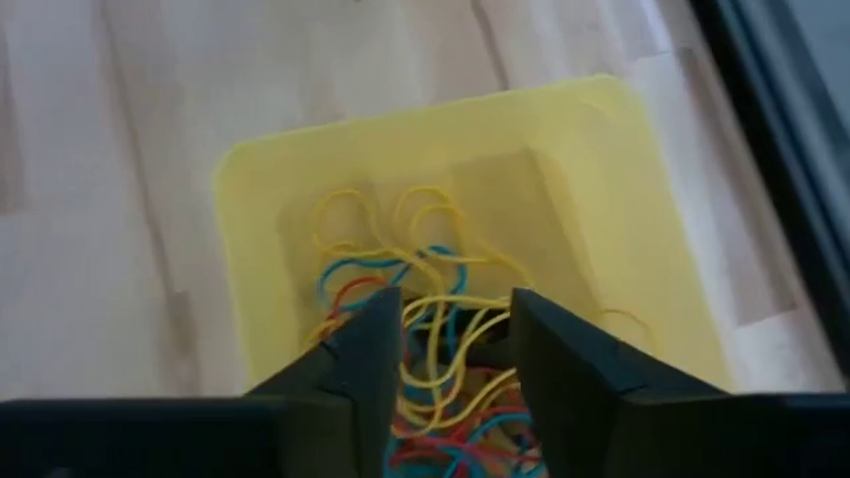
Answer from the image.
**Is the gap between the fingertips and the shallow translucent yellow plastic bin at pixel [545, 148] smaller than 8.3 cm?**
Nope

